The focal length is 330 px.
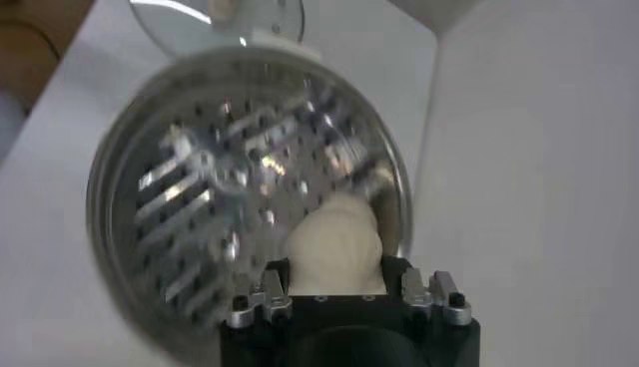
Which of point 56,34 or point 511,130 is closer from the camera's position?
point 511,130

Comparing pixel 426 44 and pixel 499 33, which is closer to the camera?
pixel 499 33

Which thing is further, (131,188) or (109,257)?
(131,188)

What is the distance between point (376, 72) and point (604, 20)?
347 mm

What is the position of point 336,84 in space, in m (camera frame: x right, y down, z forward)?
(0.016, -0.111, 0.347)

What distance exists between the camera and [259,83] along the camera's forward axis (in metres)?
0.37

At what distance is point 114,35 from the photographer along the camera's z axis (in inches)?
18.37

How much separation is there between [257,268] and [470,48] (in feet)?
2.00

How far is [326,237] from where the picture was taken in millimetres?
228

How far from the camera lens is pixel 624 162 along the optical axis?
0.37m

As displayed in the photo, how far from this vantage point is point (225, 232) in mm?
342

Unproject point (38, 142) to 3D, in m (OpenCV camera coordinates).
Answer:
(-0.354, -0.059, 0.406)

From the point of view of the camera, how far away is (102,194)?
0.846 ft

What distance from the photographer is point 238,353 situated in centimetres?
13.3

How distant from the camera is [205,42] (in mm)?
518

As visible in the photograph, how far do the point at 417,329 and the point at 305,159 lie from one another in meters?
0.27

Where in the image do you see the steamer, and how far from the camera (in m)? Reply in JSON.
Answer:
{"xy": [201, 239], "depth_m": 0.331}

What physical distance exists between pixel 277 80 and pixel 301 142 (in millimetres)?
75
